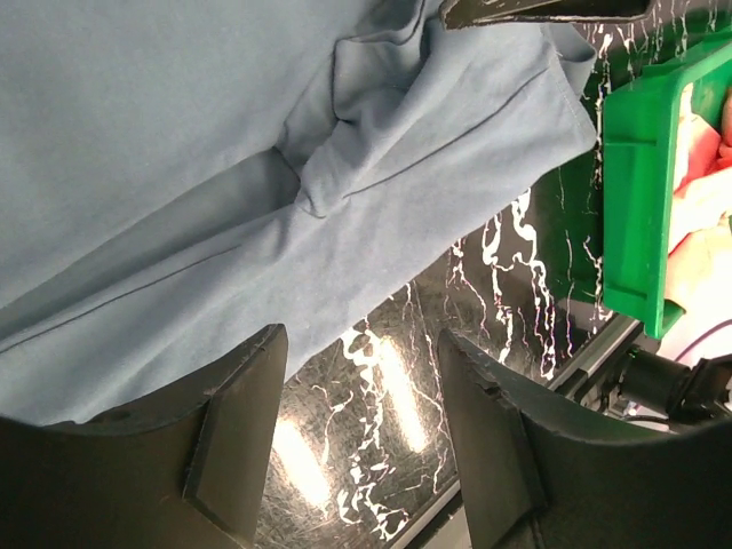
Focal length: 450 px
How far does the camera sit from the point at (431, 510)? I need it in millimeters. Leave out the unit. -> 377
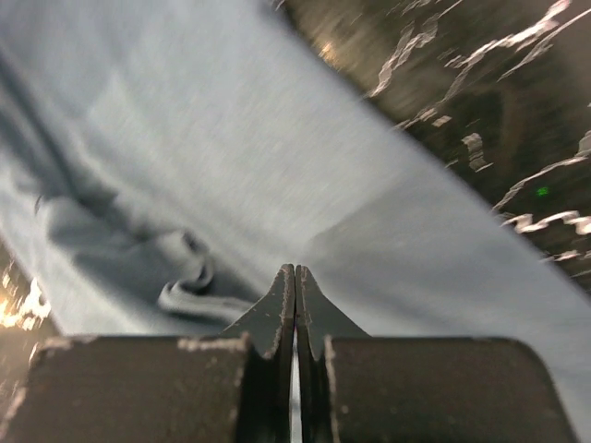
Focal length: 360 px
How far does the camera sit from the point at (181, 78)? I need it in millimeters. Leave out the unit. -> 167
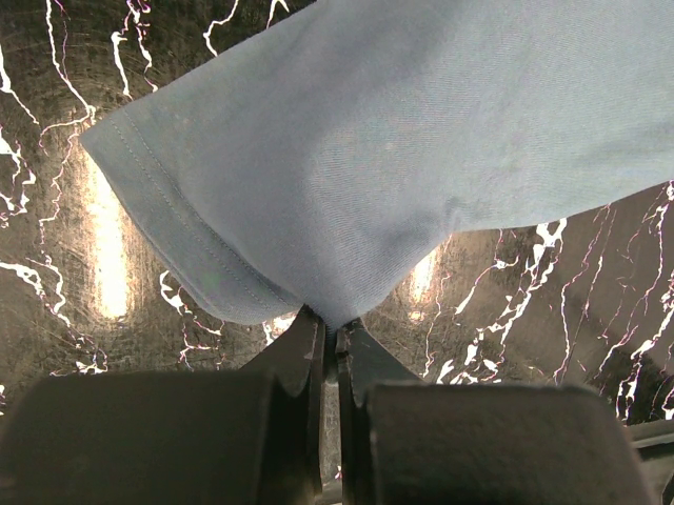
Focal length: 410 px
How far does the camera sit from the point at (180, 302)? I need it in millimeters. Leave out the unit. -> 192
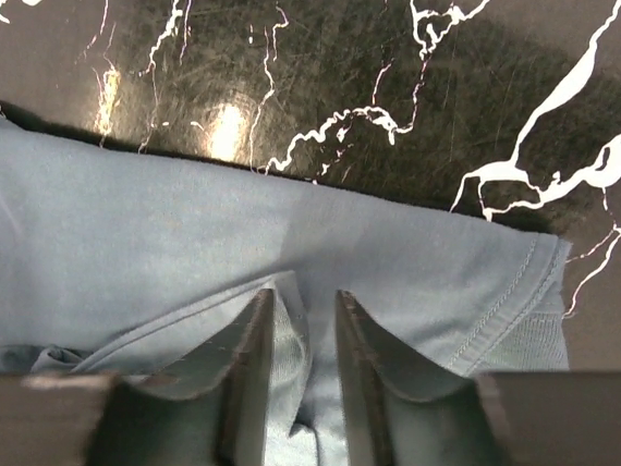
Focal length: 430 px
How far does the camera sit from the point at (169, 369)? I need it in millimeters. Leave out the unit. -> 81
